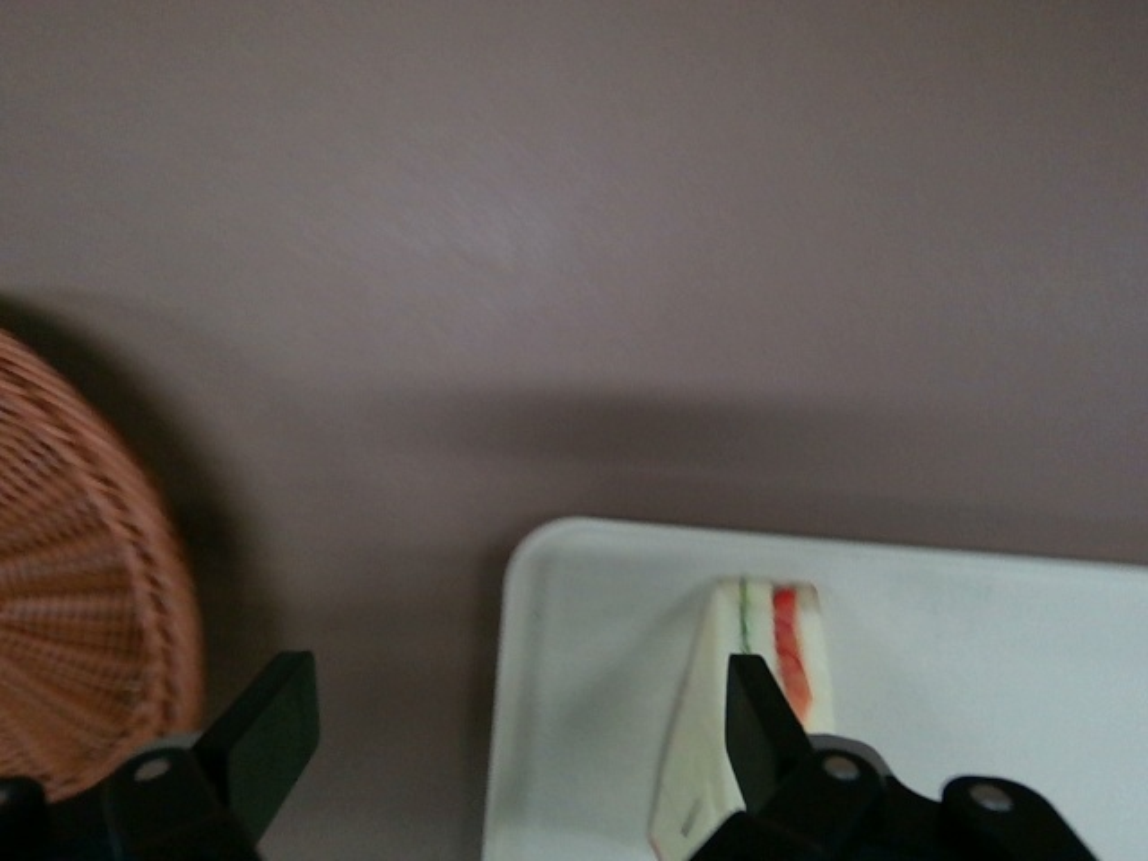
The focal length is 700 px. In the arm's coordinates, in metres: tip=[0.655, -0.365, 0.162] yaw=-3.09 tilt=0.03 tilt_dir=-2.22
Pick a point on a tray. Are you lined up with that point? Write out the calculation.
Tray: at (592, 684)
Where the gripper would land: (542, 505)
Error right in the image ~ 0.022 m
Error up in the image ~ -0.088 m
Image right, in the arm's axes = (cos(yaw), sin(yaw)) = (cos(-3.09), sin(-3.09)) = (-0.999, -0.052)
Image up, in the arm's axes = (-sin(yaw), cos(yaw)) = (0.052, -0.999)
Move = error right * image right + error up * image up = 0.022 * (-0.999, -0.052) + (-0.088) * (0.052, -0.999) = (-0.027, 0.087) m
Target = tip + move = (0.655, -0.365) + (-0.027, 0.087) = (0.628, -0.278) m
Distance to move = sqrt((-0.027)**2 + 0.087**2) = 0.091 m
Lined up (within 0.02 m)? 0.091 >= 0.02, so no
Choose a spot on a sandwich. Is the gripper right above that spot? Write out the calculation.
Sandwich: at (702, 718)
Where the gripper would land: (542, 505)
Error right in the image ~ 0.075 m
Error up in the image ~ -0.105 m
Image right, in the arm's axes = (cos(yaw), sin(yaw)) = (cos(-3.09), sin(-3.09)) = (-0.999, -0.052)
Image up, in the arm's axes = (-sin(yaw), cos(yaw)) = (0.052, -0.999)
Move = error right * image right + error up * image up = 0.075 * (-0.999, -0.052) + (-0.105) * (0.052, -0.999) = (-0.080, 0.101) m
Target = tip + move = (0.655, -0.365) + (-0.080, 0.101) = (0.575, -0.264) m
Distance to move = sqrt((-0.080)**2 + 0.101**2) = 0.129 m
Lined up (within 0.02 m)? 0.129 >= 0.02, so no
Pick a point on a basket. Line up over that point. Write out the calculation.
Basket: at (74, 612)
Where the gripper would land: (542, 505)
Error right in the image ~ -0.207 m
Error up in the image ~ -0.041 m
Image right, in the arm's axes = (cos(yaw), sin(yaw)) = (cos(-3.09), sin(-3.09)) = (-0.999, -0.052)
Image up, in the arm's axes = (-sin(yaw), cos(yaw)) = (0.052, -0.999)
Move = error right * image right + error up * image up = -0.207 * (-0.999, -0.052) + (-0.041) * (0.052, -0.999) = (0.205, 0.052) m
Target = tip + move = (0.655, -0.365) + (0.205, 0.052) = (0.860, -0.313) m
Distance to move = sqrt(0.205**2 + 0.052**2) = 0.211 m
Lined up already (within 0.02 m)? 0.211 >= 0.02, so no
